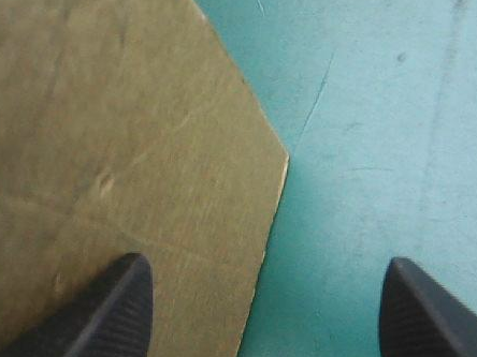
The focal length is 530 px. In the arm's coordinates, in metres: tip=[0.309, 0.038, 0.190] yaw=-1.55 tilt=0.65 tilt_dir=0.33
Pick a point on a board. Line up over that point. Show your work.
Board: pixel (99, 137)
Where the gripper would land: (320, 292)
Gap right in the image ≈ -0.024 m
Gap up in the image ≈ 0.028 m
Image right, in the arm's axes = (cos(yaw), sin(yaw)) = (cos(-1.55), sin(-1.55)) = (0.021, -1.000)
Image up, in the arm's axes = (-sin(yaw), cos(yaw)) = (1.000, 0.021)
Move = gap right * image right + gap up * image up = -0.024 * (0.021, -1.000) + 0.028 * (1.000, 0.021) = (0.027, 0.025) m
New position = tip + move = (0.309, 0.038) + (0.027, 0.025) = (0.336, 0.063) m
Length of the move = sqrt(0.027^2 + 0.025^2) = 0.037 m
Already lined up (within 0.02 m)? 0.037 >= 0.02, so no
